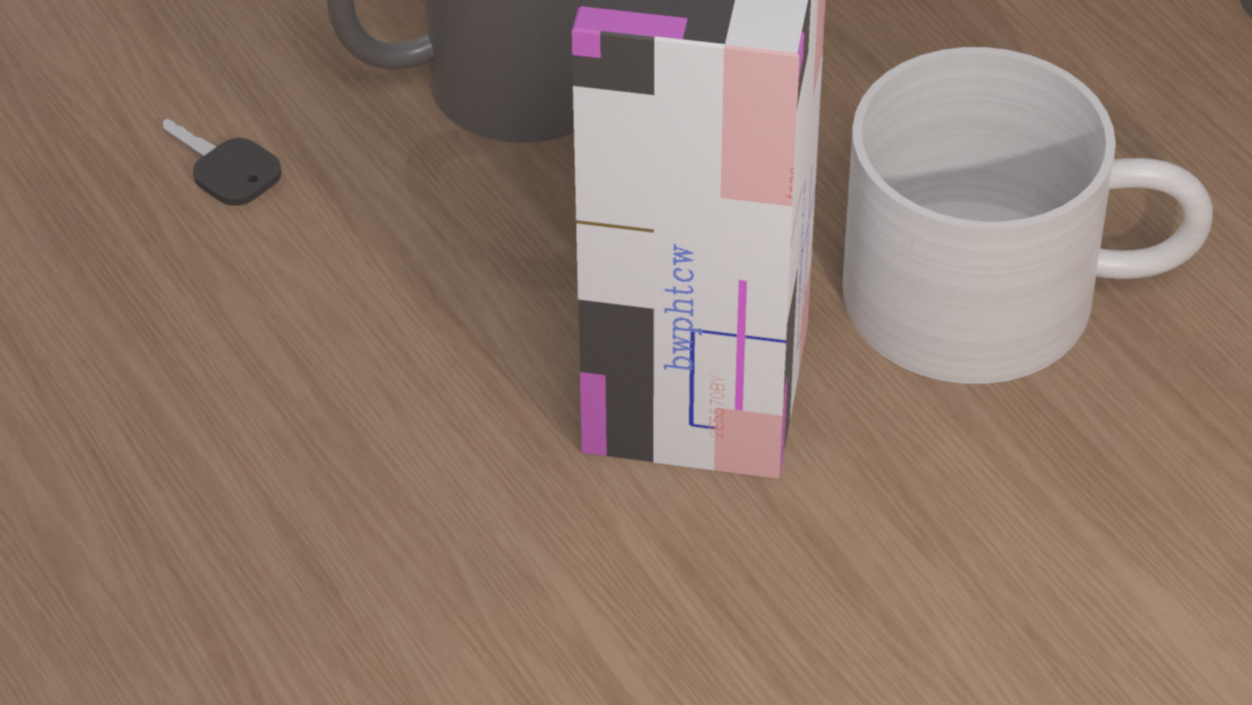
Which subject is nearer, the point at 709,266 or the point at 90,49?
the point at 709,266

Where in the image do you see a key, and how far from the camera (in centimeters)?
(229, 166), 116.2 centimeters

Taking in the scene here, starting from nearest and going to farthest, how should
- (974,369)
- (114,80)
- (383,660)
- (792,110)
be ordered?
(792,110) → (383,660) → (974,369) → (114,80)

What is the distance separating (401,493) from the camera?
1061 millimetres

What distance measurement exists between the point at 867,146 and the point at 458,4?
158mm

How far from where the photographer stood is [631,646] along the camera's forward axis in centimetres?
101.7

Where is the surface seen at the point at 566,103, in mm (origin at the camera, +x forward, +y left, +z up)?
(1165, 22, 92)

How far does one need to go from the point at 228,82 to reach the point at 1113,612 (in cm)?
40.0

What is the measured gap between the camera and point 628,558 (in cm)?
104.2

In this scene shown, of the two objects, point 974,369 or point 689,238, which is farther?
point 974,369

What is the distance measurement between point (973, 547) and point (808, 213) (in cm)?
12.3

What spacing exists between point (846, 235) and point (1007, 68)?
0.08m

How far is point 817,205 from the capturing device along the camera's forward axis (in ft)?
3.78

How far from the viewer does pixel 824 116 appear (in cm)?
118.4

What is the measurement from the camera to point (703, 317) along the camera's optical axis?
101.1 cm

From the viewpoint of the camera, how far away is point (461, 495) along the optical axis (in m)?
1.06

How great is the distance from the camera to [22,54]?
120.9 cm

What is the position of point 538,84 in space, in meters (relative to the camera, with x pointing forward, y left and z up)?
(1.154, 0.032, 0.098)
